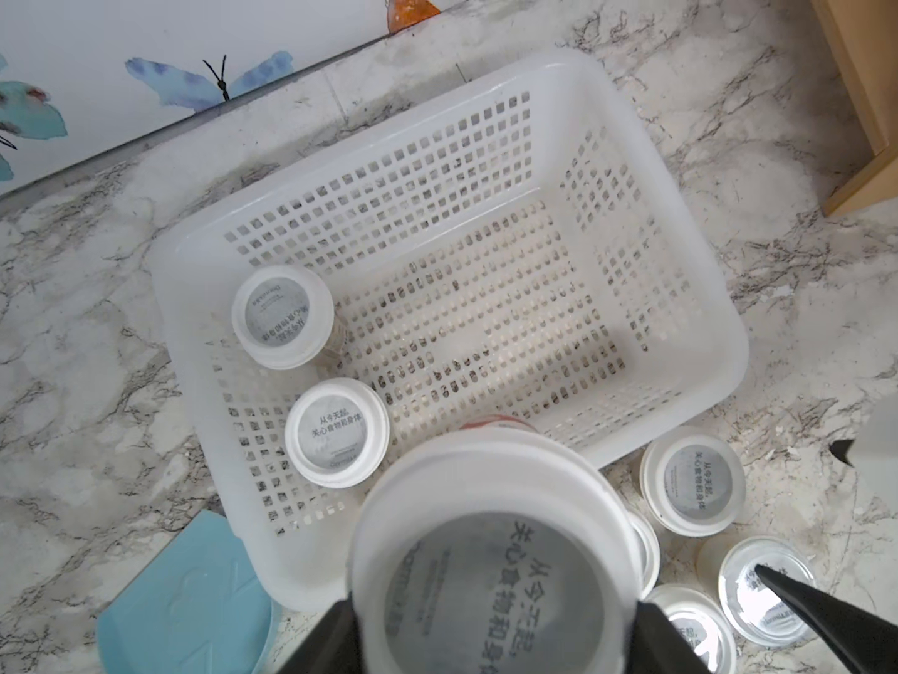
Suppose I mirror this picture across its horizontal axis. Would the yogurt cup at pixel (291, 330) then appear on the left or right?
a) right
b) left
b

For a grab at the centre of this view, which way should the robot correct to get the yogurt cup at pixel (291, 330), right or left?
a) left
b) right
a

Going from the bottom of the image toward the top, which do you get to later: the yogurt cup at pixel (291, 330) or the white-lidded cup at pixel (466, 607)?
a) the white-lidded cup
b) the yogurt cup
b

